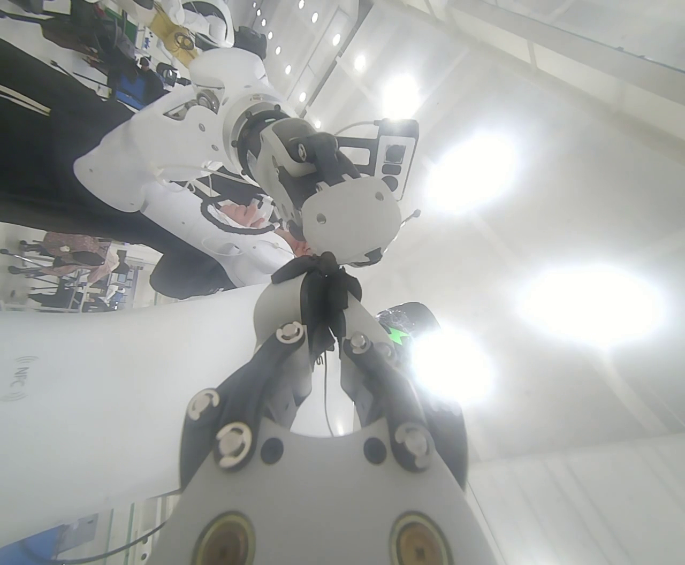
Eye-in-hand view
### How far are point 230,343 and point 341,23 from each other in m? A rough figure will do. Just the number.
8.5

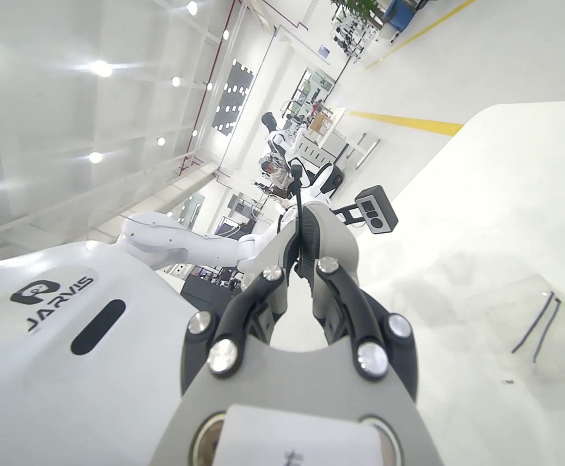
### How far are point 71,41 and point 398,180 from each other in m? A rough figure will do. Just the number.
5.3

